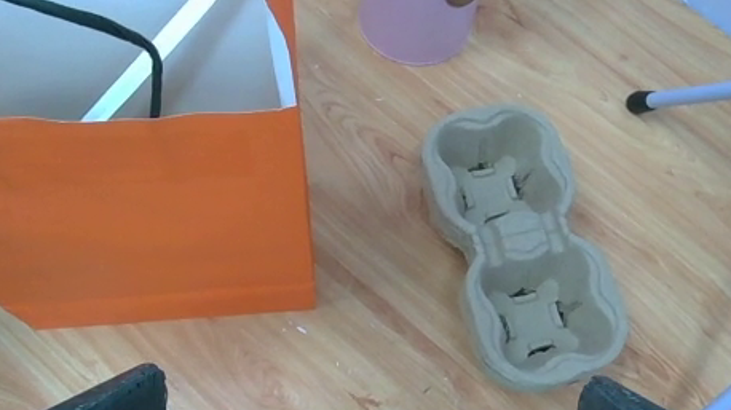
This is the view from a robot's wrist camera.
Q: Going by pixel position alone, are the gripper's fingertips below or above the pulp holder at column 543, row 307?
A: below
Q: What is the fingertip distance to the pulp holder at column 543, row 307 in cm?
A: about 38.4 cm
